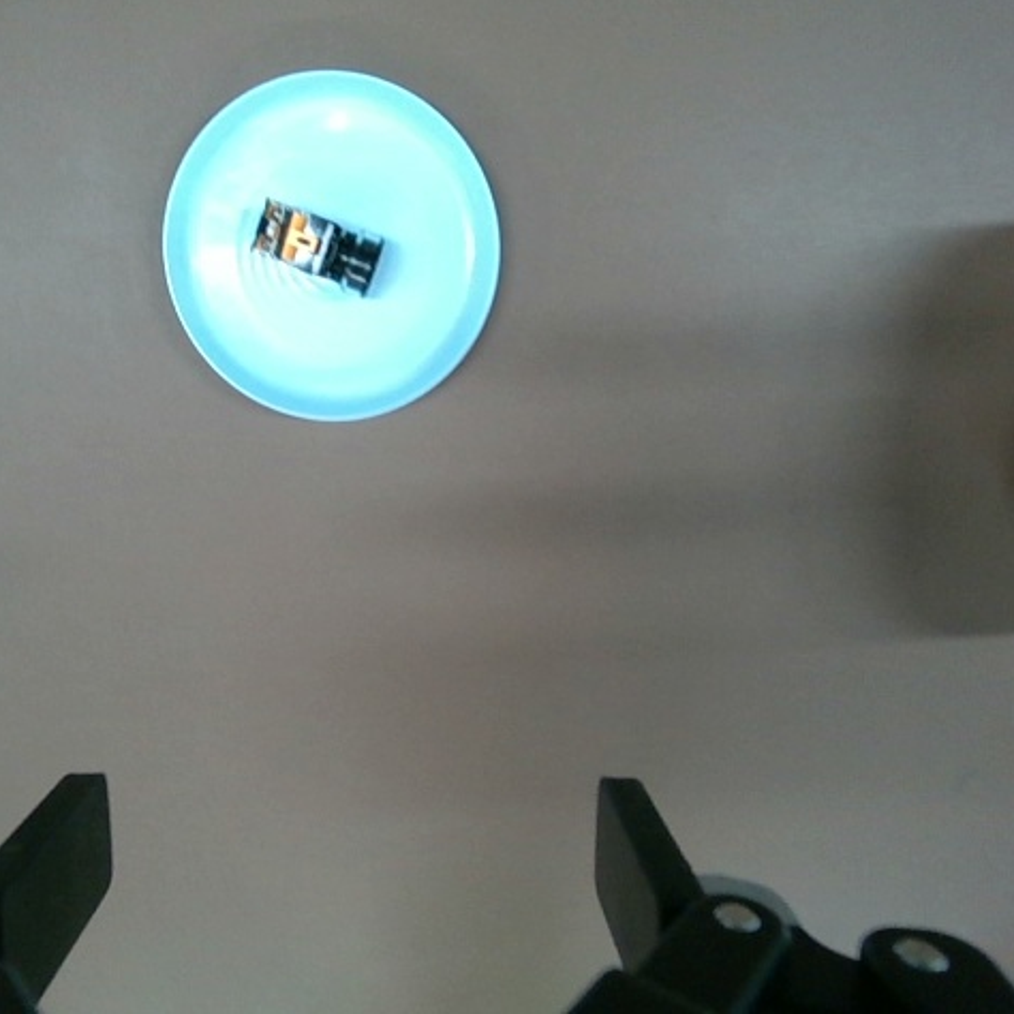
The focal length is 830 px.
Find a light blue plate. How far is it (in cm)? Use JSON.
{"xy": [351, 148], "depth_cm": 45.0}
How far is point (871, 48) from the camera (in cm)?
44.9
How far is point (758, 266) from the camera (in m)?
0.477
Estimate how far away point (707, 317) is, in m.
0.484
